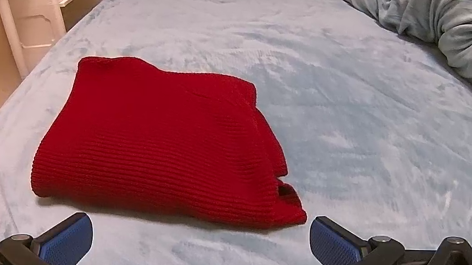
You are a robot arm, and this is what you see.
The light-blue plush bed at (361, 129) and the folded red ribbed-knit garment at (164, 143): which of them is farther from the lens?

the light-blue plush bed

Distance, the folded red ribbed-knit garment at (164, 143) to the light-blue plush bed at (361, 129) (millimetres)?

323 millimetres

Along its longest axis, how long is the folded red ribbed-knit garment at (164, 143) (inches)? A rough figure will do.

12 inches

